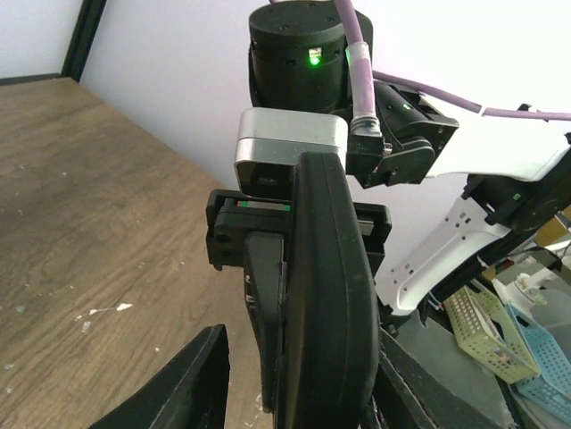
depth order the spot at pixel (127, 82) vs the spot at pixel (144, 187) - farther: the spot at pixel (127, 82)
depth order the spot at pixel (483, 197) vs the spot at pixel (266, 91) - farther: the spot at pixel (483, 197)
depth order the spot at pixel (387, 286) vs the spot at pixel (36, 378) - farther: the spot at pixel (387, 286)
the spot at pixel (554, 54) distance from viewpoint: 62.8 cm
